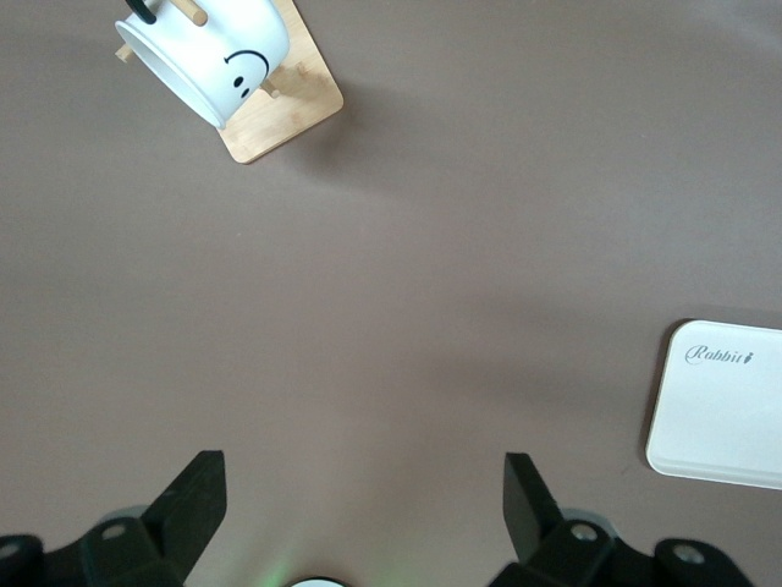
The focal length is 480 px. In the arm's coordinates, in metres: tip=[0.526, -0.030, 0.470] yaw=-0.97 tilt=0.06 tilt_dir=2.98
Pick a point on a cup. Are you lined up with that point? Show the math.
Cup: pixel (213, 55)
Where the gripper would land: (401, 299)
Gap right in the image ≈ -0.117 m
Gap up in the image ≈ 0.210 m
Image right, in the arm's axes = (cos(yaw), sin(yaw)) = (cos(-0.97), sin(-0.97)) = (0.565, -0.825)
Image up, in the arm's axes = (-sin(yaw), cos(yaw)) = (0.825, 0.565)
Move = gap right × image right + gap up × image up = -0.117 × (0.565, -0.825) + 0.210 × (0.825, 0.565) = (0.107, 0.215) m
Goal = tip + move = (0.526, -0.030) + (0.107, 0.215) = (0.633, 0.185) m
Length of the move = √(0.107² + 0.215²) = 0.240 m
Lined up (within 0.02 m)? 0.240 ≥ 0.02, so no
